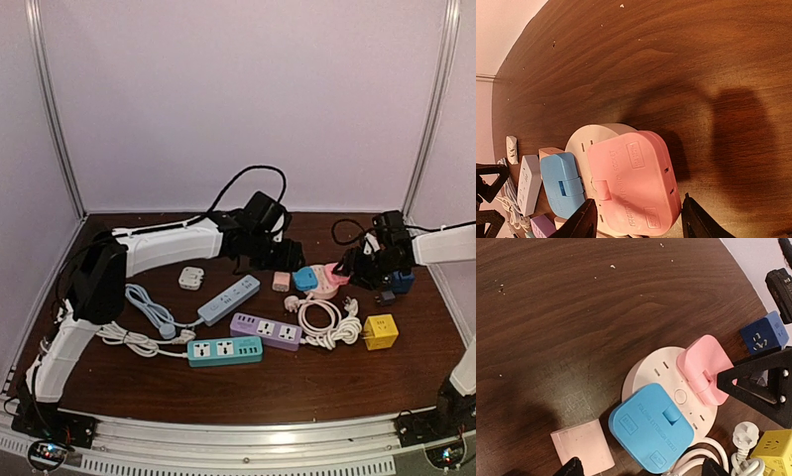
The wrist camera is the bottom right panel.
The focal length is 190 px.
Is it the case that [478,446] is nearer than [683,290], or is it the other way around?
[478,446]

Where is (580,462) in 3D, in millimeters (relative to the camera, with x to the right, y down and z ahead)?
(-29, 55, 89)

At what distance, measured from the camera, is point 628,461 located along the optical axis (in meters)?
0.170

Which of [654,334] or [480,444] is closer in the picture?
[480,444]

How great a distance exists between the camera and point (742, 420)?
0.792ft

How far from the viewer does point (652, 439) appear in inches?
5.49

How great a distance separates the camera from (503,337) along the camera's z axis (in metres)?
0.159

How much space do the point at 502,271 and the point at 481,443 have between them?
183 millimetres

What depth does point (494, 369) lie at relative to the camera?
0.148 m

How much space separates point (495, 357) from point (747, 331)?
1.128 feet

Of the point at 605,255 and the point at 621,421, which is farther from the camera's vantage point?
the point at 605,255

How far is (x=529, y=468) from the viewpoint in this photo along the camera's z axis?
13.5 centimetres

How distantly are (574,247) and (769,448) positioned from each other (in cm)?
38.7

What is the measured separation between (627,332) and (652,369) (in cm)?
5.8

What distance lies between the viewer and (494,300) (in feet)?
0.538

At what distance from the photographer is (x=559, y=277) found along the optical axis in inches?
7.87

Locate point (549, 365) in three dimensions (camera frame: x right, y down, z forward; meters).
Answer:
(-0.080, 0.007, 0.170)

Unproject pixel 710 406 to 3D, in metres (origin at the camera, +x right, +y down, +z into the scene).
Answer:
(0.080, 0.052, 0.189)

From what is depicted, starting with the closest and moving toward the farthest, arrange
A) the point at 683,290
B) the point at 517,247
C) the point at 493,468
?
the point at 493,468
the point at 517,247
the point at 683,290

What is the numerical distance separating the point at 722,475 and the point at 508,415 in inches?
6.62

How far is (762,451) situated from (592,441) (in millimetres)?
241

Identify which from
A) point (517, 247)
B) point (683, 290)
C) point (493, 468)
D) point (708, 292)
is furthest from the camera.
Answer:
point (708, 292)

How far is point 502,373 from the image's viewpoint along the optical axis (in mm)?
150
